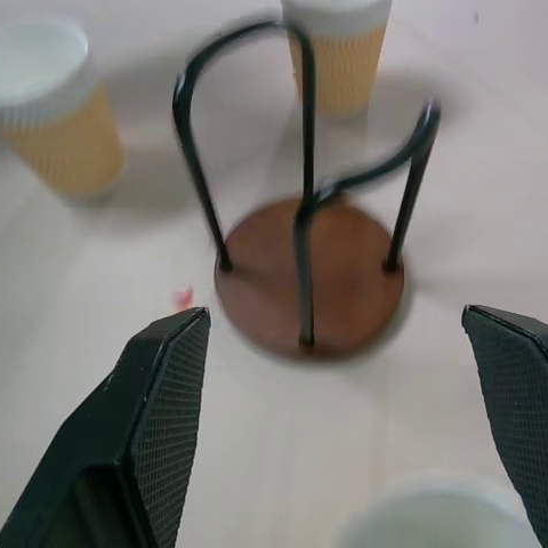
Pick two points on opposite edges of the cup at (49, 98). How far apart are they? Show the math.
Physical size ≈ 6.3 cm
Edges: (9, 144), (88, 56)
Size in pixels = √((88 - 9)² + (144 - 56)²) = 118 px
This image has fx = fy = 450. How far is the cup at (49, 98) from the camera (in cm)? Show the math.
Depth = focal length · physical size / size in pixels = 450 · 6.3 / 118 = 24.0 cm
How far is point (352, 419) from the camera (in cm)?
21.7
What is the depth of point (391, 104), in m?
0.33
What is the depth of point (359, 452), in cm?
20.9
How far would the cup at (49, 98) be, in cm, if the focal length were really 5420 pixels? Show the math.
Depth = focal length · physical size / size in pixels = 5420 · 6.3 / 118 = 289.4 cm
